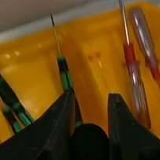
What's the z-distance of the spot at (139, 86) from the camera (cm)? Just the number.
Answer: 39.5
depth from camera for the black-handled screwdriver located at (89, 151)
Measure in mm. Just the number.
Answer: 111
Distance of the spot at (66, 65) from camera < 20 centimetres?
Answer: nope
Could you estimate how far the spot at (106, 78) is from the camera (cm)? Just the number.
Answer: 33.4
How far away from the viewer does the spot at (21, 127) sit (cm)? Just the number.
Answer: 36.8
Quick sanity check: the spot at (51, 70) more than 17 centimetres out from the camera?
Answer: yep
